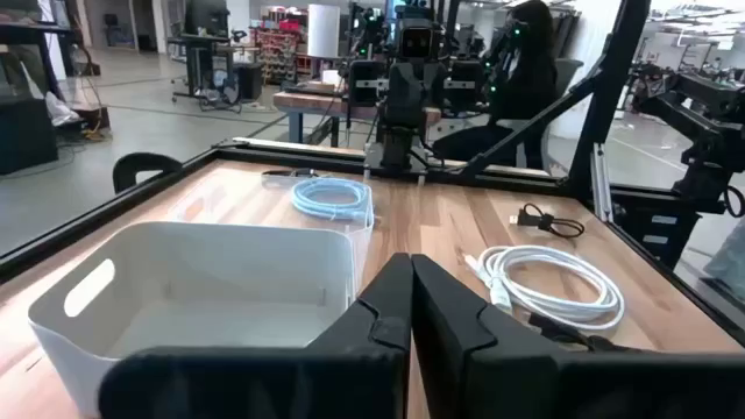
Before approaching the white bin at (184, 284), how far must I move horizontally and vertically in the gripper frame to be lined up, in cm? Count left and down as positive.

(19.0, 12.8)

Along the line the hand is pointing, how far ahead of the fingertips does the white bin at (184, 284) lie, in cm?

21.1

